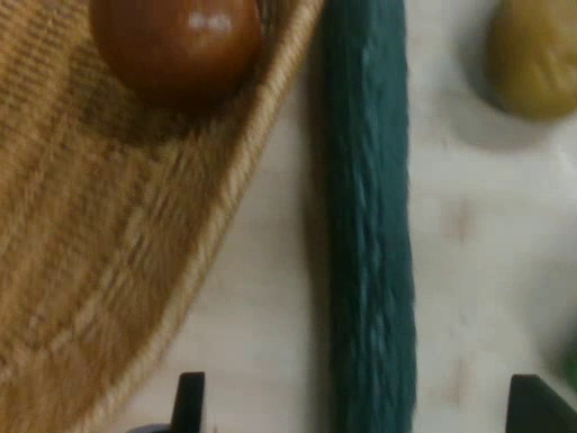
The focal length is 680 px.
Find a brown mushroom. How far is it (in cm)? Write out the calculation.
Location: (178, 42)
Opposite edges: (101, 55), (258, 55)
Size in pixels = 258 - 101 = 157 px
Real size ≈ 6.4 cm
Depth = focal length × real size / size in pixels = 680 × 6.4 / 157 = 27.7 cm
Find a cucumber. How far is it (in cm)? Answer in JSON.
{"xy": [367, 281], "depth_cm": 27.4}
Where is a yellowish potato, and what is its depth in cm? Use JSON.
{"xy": [543, 56], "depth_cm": 27.7}
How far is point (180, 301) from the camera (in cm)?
23.4
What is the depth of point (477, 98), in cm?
32.0
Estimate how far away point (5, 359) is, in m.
0.297
